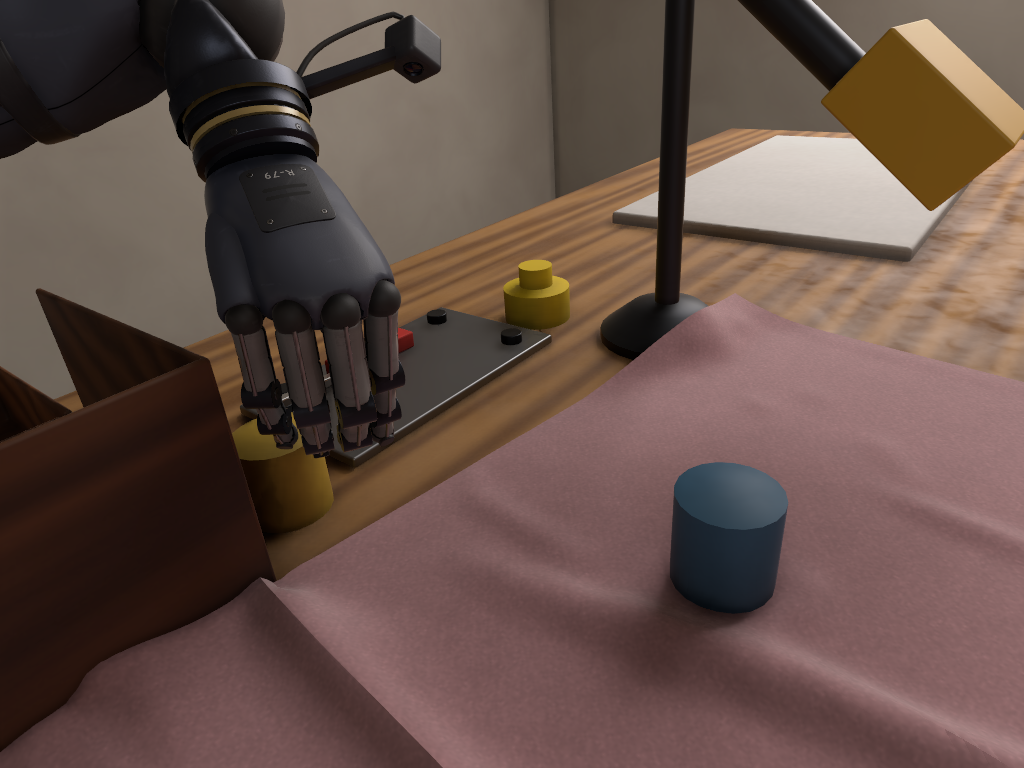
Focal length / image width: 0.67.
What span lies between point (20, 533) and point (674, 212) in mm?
451

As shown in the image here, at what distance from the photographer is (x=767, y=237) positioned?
2.570ft

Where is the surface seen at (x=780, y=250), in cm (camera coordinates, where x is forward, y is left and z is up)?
(76.3, -29.6, 14.7)

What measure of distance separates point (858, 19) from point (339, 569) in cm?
266.8

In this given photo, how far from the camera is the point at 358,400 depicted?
0.316m

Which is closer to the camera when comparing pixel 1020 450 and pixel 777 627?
pixel 777 627

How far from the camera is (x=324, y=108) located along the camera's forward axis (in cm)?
223.4

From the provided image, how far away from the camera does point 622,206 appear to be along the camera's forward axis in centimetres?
97.2

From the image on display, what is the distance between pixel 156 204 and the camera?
1.895 meters

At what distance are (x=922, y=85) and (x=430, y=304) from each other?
0.445 m

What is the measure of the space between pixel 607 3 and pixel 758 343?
2724 millimetres

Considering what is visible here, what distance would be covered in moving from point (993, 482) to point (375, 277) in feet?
1.169

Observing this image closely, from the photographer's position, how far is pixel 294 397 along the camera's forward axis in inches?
12.21

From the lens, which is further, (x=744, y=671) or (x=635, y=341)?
(x=635, y=341)

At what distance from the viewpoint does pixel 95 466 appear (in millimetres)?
267

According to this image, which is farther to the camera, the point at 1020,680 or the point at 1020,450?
the point at 1020,450

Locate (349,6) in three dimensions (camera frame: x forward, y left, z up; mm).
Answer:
(2214, 521, 1210)

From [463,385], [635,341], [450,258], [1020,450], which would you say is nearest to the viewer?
[1020,450]

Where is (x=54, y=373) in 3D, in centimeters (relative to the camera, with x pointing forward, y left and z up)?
(179.8, 119.0, 2.7)

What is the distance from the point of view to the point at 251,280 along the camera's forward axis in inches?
11.74

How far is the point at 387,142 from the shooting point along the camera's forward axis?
8.105ft

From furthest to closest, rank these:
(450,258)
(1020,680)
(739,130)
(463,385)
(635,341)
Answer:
(739,130) → (450,258) → (635,341) → (463,385) → (1020,680)

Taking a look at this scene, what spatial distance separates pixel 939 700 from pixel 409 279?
61.0cm
